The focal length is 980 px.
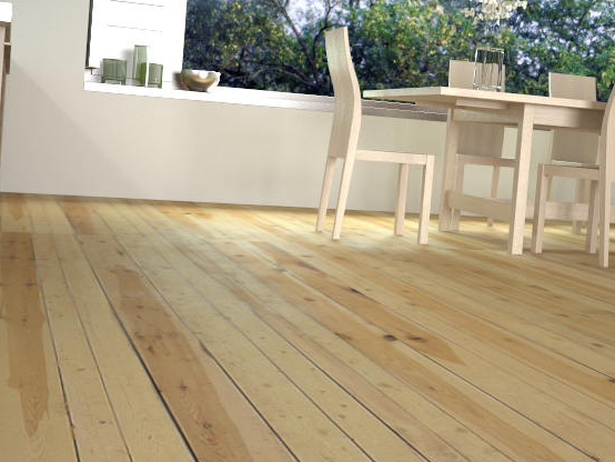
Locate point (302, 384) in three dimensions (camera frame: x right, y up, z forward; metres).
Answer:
(-0.01, -0.31, 2.04)

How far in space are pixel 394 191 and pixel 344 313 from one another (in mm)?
3878

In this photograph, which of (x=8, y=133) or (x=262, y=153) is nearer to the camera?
(x=8, y=133)

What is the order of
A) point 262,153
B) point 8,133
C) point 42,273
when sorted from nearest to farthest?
point 42,273 → point 8,133 → point 262,153

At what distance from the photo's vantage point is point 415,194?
6.70m

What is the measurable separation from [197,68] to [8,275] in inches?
147

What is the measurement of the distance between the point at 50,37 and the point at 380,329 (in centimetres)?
394

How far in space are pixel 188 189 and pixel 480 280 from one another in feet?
9.64

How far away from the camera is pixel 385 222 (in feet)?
19.1

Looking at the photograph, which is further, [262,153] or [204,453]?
[262,153]

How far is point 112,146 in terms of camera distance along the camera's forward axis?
6.09 metres

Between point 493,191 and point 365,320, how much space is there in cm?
351

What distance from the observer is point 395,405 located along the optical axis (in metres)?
1.93

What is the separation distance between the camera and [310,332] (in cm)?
255

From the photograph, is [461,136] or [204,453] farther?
[461,136]

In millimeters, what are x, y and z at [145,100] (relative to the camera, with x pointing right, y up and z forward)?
(-995, 808, 6109)

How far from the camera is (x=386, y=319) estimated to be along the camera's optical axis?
280 centimetres

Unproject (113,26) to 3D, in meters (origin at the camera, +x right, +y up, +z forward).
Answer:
(-1.24, 1.32, 6.34)

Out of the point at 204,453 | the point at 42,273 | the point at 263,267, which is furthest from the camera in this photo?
the point at 263,267

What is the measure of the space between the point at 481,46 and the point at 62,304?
16.8 ft

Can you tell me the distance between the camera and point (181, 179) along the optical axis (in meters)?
6.23

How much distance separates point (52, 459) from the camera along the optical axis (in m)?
1.52

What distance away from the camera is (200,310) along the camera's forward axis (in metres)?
2.74
